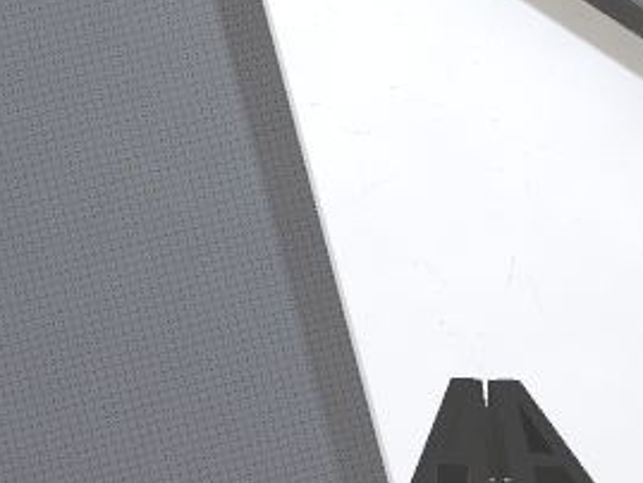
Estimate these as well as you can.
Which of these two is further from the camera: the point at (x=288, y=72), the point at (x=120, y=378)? point at (x=120, y=378)
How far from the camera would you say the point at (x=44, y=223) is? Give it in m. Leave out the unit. 0.987
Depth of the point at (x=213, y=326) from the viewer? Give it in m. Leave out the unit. 0.989
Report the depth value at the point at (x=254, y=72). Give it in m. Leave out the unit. 0.955
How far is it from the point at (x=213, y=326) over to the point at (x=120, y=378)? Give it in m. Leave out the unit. 0.111
